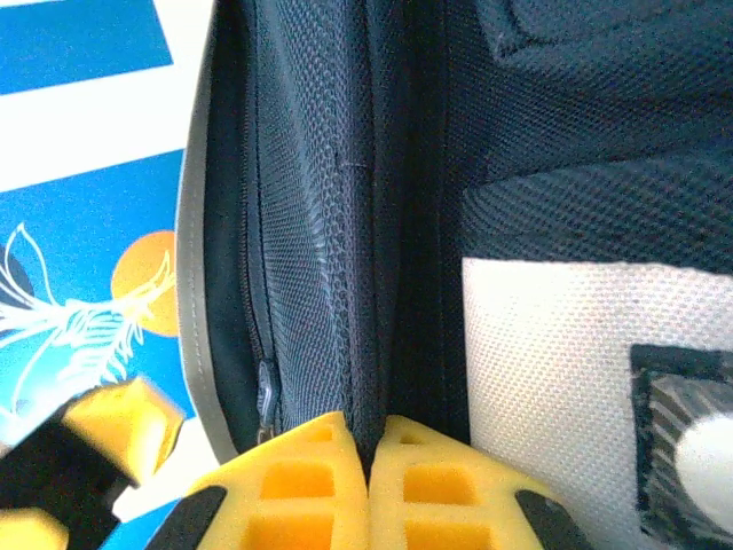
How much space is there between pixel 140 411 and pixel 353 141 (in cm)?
20.0

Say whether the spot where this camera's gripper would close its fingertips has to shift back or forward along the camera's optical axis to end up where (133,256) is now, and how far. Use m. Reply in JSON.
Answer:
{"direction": "forward", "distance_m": 0.560}

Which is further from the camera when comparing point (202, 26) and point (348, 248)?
point (202, 26)

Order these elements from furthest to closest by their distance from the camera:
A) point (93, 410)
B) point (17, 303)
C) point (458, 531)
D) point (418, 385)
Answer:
1. point (17, 303)
2. point (93, 410)
3. point (418, 385)
4. point (458, 531)

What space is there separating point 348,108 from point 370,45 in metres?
0.011

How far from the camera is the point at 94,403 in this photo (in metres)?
0.228

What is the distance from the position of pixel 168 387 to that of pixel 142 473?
0.518 m

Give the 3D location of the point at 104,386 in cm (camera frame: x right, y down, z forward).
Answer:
(-14.2, 6.1, 24.3)

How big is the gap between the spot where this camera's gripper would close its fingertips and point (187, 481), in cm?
78.0

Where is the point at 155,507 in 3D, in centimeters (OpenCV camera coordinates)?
(-34.7, 38.4, 73.9)

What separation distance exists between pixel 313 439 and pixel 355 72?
63mm

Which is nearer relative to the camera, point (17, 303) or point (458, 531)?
point (458, 531)

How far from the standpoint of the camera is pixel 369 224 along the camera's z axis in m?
0.074

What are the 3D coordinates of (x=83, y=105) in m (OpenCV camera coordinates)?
(-0.376, -0.226, 0.596)

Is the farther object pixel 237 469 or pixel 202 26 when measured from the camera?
pixel 202 26

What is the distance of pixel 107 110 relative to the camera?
0.606 metres

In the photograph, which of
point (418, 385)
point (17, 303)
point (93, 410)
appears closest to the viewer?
point (418, 385)

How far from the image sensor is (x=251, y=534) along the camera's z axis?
0.058 metres

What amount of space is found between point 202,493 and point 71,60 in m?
0.705

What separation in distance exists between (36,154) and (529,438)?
717mm

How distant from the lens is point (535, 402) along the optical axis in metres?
0.064

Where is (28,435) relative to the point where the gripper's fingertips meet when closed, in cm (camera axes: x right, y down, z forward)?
(-17.1, 4.8, 13.1)

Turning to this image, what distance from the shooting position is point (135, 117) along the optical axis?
62.0 centimetres

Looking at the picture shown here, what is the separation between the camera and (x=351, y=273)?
7.4 centimetres

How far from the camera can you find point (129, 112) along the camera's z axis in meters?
0.617

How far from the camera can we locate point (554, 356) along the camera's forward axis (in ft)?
0.200

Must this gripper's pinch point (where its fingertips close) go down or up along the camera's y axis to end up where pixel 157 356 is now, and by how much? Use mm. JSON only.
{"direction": "down", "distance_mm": 93}
